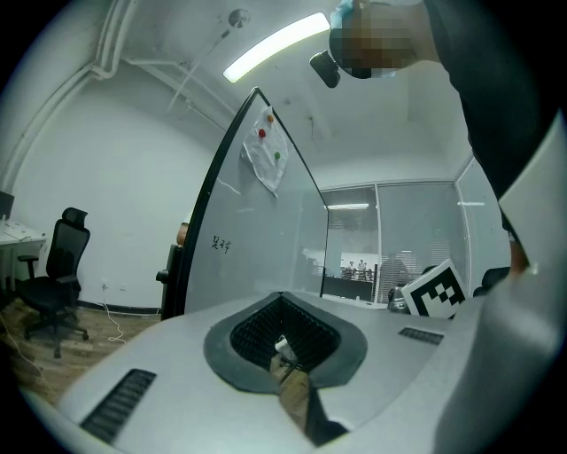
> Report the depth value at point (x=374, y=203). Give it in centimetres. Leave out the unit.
163
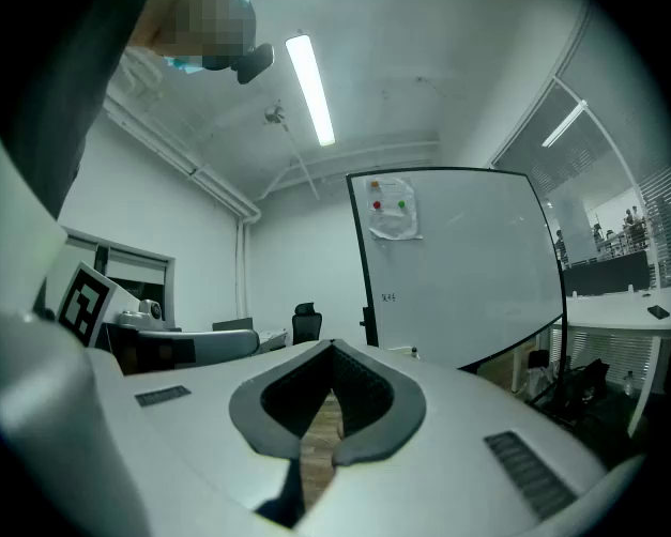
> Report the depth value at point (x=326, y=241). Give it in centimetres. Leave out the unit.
264
